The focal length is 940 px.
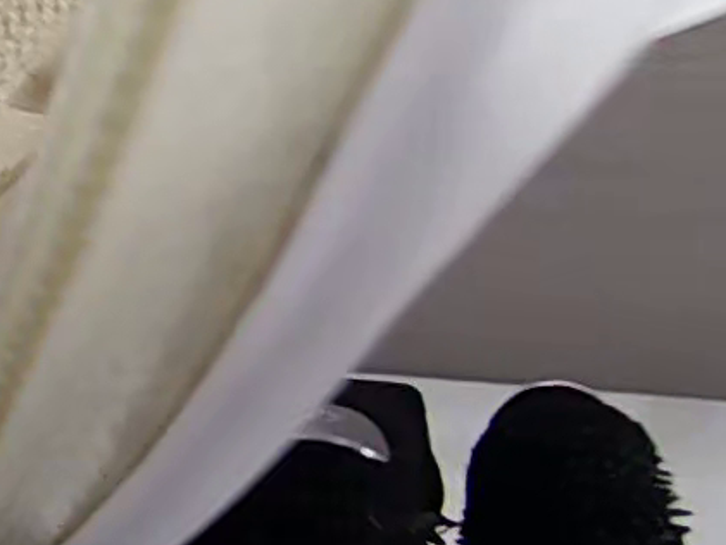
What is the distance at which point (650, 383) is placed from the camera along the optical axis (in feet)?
1.566

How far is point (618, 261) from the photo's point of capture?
0.393 metres

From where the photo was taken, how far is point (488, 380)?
0.495 metres

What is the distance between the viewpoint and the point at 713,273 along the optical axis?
394 millimetres

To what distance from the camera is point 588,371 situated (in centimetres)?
47.1

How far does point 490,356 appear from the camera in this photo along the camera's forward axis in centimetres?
47.5

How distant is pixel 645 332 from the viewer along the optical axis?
1.436 ft

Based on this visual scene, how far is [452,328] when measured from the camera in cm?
45.4
